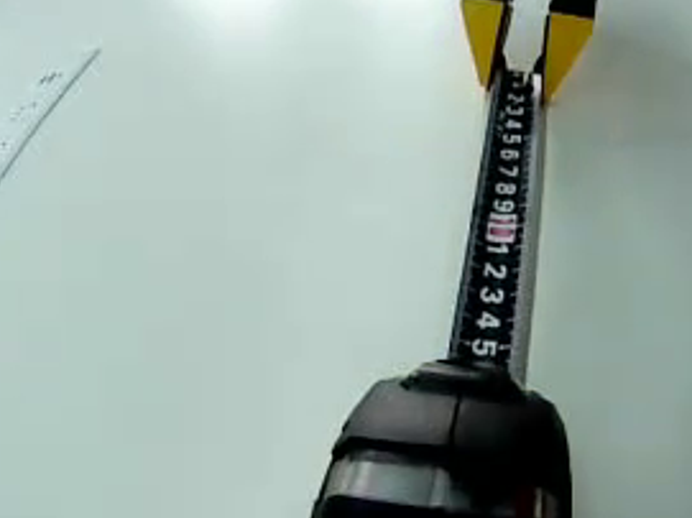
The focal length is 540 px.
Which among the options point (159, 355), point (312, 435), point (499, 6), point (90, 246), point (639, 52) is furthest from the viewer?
point (639, 52)

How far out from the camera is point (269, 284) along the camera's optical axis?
0.209m

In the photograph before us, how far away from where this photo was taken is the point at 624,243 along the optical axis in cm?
19.3

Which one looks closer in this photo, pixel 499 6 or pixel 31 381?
pixel 31 381

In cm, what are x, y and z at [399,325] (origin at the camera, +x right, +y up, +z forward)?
(1.9, -2.3, 18.8)

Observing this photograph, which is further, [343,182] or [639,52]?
[639,52]

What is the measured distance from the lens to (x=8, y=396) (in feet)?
0.662

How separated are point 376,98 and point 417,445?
22.2 centimetres

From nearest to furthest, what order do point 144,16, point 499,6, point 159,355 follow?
point 159,355 < point 499,6 < point 144,16

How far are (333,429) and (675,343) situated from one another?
12.4 centimetres

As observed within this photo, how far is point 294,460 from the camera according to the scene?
0.165 metres

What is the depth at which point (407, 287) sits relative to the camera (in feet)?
0.647

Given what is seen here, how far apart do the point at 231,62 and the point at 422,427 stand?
0.977ft

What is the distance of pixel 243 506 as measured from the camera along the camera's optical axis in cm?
15.8

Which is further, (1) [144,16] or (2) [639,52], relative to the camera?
(1) [144,16]

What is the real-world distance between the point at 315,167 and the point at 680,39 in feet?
0.823

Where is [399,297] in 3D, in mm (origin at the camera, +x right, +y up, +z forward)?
(19, -14, 195)

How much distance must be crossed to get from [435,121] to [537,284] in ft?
0.340

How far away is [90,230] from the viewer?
252 millimetres

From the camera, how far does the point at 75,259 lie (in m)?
0.242

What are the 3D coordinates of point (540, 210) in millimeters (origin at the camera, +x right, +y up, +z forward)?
(77, 21, 207)

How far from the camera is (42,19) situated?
50.6 centimetres

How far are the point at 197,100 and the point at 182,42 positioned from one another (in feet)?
0.301
